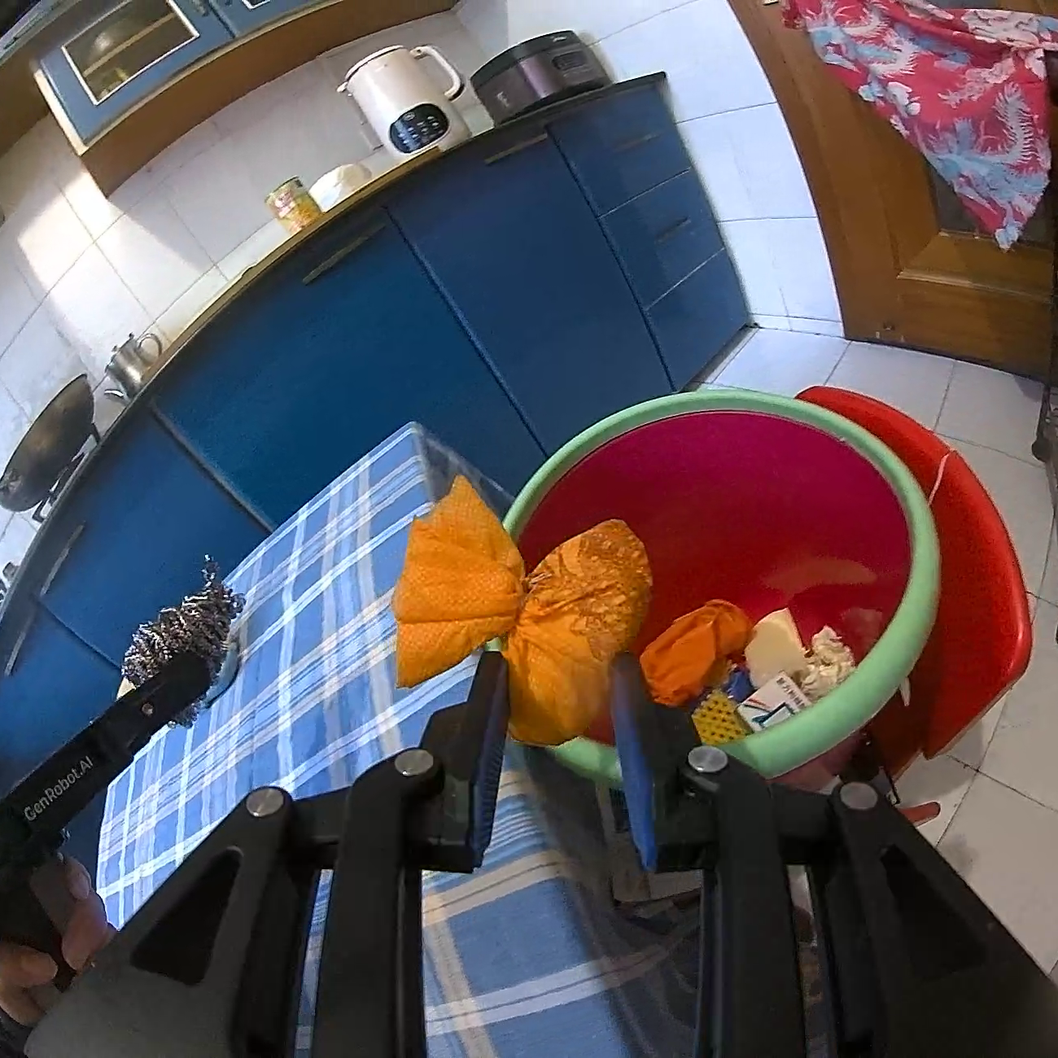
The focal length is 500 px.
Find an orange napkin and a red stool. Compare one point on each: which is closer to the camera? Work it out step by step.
Orange napkin: at (565, 618), depth ≈ 12.1 cm
Red stool: at (981, 640), depth ≈ 20.3 cm
Depths: 12.1 < 20.3
Closer to the camera: orange napkin
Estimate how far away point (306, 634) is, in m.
0.322
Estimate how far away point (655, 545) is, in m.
0.383
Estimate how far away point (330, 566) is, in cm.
36.1
